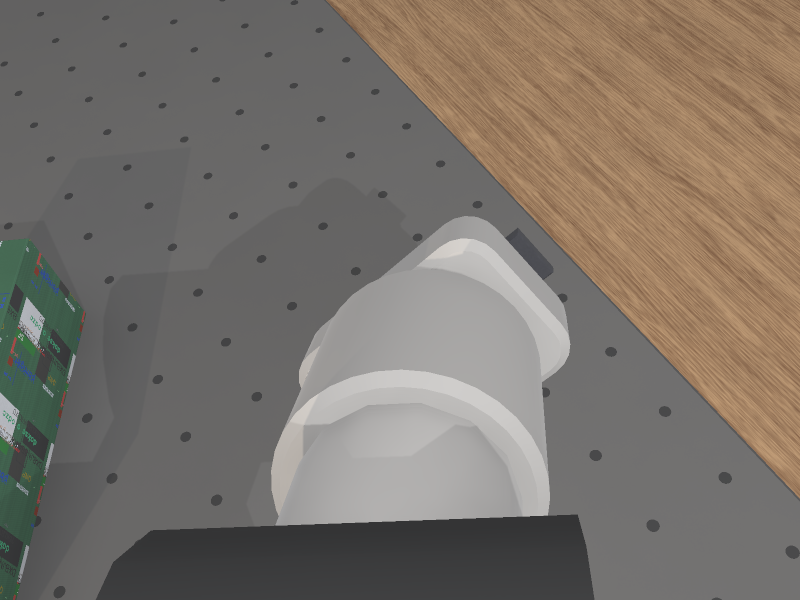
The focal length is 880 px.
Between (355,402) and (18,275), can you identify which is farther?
(18,275)

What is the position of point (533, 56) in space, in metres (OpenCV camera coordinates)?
(0.229, -0.418, 1.518)

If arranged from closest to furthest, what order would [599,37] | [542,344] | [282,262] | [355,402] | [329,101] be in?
[355,402]
[542,344]
[282,262]
[329,101]
[599,37]

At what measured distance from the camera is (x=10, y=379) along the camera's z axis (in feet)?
1.380

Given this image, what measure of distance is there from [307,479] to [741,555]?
25.7cm

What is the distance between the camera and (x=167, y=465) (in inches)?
17.36

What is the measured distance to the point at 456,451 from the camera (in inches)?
7.77

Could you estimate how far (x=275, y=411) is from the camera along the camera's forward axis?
17.73 inches

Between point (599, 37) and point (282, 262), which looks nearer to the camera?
point (282, 262)

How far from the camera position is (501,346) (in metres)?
0.240

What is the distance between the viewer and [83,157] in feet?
1.907

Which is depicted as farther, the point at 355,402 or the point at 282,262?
the point at 282,262

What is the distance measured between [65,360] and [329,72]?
10.19 inches

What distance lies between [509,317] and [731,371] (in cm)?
95.1

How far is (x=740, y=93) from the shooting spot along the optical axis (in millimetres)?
1402

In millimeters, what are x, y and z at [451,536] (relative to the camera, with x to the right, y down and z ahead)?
(9, 41, 153)

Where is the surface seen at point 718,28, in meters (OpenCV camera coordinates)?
(0.539, -0.460, 1.495)

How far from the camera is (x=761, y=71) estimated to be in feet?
4.671

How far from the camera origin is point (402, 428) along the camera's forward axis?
201 mm

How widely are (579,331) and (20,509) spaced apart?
287 millimetres

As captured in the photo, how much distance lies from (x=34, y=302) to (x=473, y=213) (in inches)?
9.48

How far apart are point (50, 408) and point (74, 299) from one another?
0.067 meters

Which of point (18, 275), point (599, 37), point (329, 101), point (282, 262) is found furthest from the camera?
point (599, 37)
